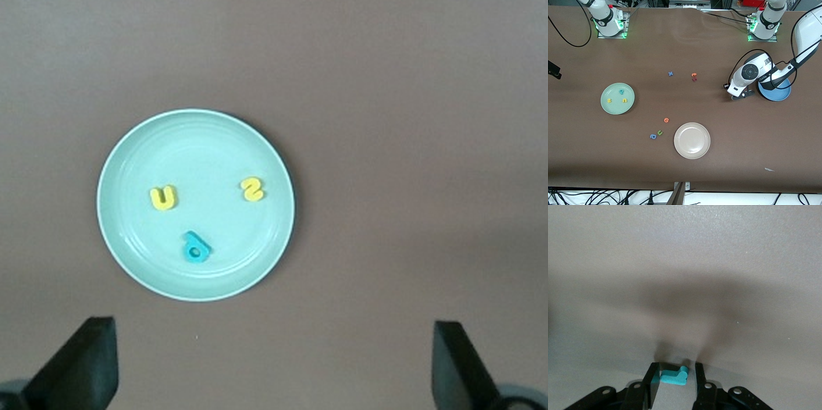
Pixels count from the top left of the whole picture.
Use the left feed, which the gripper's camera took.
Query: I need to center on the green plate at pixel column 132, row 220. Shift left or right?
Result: left
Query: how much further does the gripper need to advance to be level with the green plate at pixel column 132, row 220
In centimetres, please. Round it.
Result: 39
